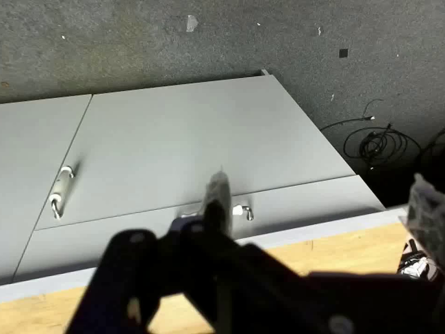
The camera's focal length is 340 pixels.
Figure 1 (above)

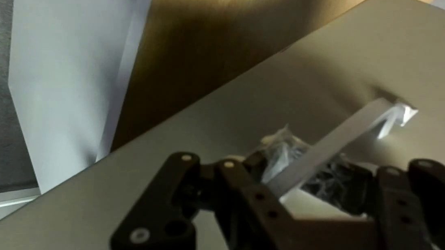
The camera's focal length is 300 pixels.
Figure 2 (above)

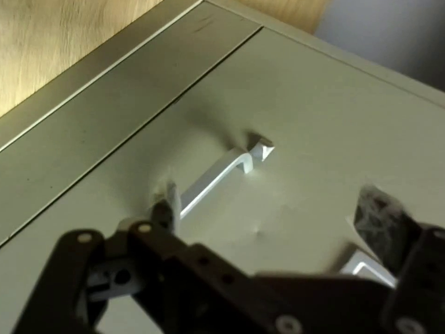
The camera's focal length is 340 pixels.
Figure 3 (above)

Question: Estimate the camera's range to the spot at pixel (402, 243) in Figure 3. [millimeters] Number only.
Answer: 132

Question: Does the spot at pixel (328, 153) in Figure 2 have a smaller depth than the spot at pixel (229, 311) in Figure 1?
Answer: no

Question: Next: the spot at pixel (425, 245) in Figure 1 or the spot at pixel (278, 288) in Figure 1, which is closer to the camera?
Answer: spot at pixel (278, 288) in Figure 1

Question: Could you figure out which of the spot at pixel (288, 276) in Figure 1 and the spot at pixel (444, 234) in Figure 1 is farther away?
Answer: spot at pixel (444, 234) in Figure 1

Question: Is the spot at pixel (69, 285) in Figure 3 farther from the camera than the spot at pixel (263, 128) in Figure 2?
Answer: no

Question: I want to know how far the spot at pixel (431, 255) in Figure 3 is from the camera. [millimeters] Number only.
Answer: 102

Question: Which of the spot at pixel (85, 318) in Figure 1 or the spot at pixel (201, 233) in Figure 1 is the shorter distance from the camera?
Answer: spot at pixel (85, 318) in Figure 1

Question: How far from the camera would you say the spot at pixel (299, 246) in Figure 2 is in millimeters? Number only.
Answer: 73

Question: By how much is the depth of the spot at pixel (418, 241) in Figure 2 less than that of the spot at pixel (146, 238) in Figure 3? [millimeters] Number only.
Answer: 33

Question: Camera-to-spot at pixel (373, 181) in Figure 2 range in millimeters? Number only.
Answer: 123

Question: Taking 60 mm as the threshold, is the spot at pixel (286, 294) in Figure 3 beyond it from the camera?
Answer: yes

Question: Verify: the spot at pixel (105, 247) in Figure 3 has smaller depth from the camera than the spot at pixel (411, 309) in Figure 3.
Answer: no

